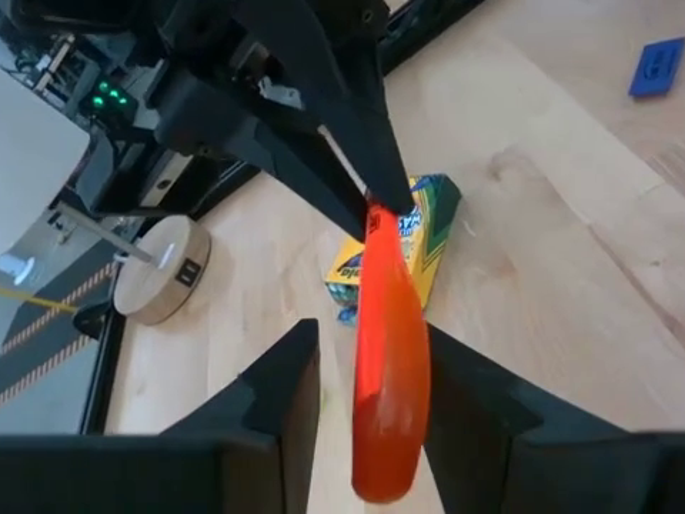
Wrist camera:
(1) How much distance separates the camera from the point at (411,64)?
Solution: ~48.9 centimetres
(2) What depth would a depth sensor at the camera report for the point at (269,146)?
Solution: ~15.2 centimetres
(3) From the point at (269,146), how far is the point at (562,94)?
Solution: ~28.1 centimetres
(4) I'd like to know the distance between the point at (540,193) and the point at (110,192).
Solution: ~26.1 centimetres
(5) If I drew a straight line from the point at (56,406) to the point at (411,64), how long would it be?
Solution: ~271.6 centimetres
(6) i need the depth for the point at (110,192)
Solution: ~17.4 centimetres
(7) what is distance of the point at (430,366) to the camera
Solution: ~8.7 centimetres
